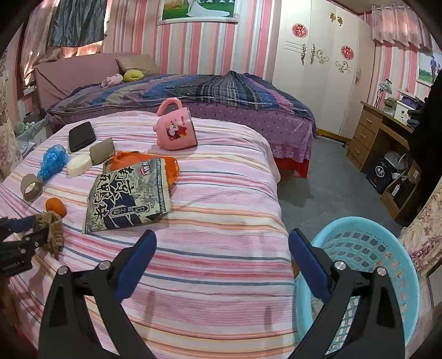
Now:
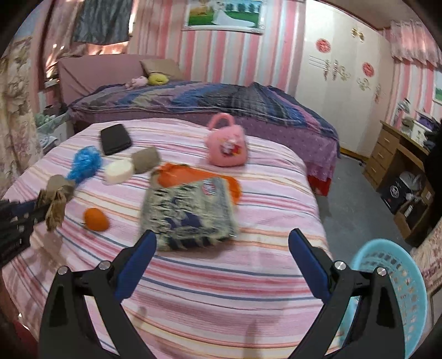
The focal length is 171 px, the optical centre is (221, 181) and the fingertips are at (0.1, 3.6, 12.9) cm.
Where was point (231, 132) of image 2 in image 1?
[178, 115]
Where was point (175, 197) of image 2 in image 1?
[115, 180]
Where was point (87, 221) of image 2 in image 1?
[47, 209]
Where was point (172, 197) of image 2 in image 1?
[113, 180]
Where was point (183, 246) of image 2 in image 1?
[116, 224]
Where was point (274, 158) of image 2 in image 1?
[229, 137]
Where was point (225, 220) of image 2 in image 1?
[157, 198]
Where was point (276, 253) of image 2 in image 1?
[210, 231]
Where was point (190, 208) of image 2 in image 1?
[127, 189]
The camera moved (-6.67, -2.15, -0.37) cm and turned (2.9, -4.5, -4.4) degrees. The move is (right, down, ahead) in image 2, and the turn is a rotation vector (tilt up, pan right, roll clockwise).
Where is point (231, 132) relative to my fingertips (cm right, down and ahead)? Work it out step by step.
Same point in image 1: (178, 115)
Lens distortion: too large to triangulate
Estimated depth ≈ 29.9 cm
Right of the camera ≈ 1.9 cm
Down from the camera ≈ -8.7 cm
Offset = (right, down, depth) − fingertips = (1.9, -8.7, 29.9) − (0.1, 3.6, 12.9) = (1.8, -12.3, 17.0) cm
Is that point where the fingertips would close? no
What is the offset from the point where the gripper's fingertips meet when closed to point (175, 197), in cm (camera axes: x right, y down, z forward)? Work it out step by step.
Same point in image 1: (115, 180)
Lens distortion: too large to triangulate
Estimated depth ≈ 20.8 cm
Right of the camera ≈ -5.8 cm
Down from the camera ≈ 2.1 cm
Offset = (right, down, depth) − fingertips = (-5.8, 2.1, 20.8) − (0.1, 3.6, 12.9) = (-5.9, -1.5, 7.9) cm
Is that point where the fingertips would close? no
